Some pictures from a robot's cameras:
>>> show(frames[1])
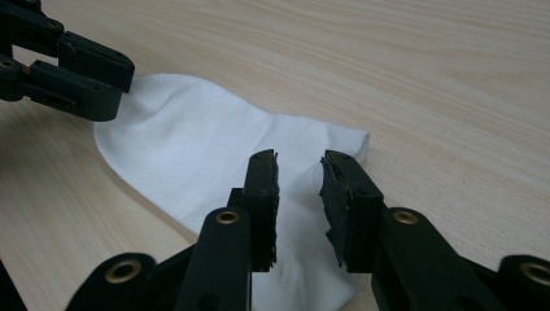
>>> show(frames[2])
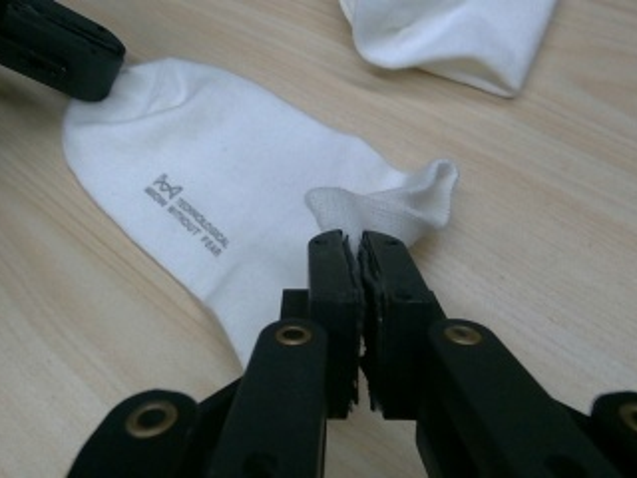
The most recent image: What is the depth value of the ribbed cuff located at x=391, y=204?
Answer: 0.112 m
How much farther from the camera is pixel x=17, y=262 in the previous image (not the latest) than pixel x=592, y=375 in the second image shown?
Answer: 0.034 m
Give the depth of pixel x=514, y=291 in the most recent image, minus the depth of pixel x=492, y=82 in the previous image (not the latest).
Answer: -0.026 m
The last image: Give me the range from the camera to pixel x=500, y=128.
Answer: 0.166 m
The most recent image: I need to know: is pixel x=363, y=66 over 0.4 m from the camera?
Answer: No
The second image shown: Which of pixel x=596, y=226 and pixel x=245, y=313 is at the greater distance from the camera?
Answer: Pixel x=596, y=226
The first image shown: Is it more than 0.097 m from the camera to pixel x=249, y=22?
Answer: Yes
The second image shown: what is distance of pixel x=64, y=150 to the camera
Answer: 0.176 m
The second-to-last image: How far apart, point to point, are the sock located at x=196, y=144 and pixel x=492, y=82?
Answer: 0.179 m
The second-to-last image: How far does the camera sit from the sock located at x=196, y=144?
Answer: 0.174 m
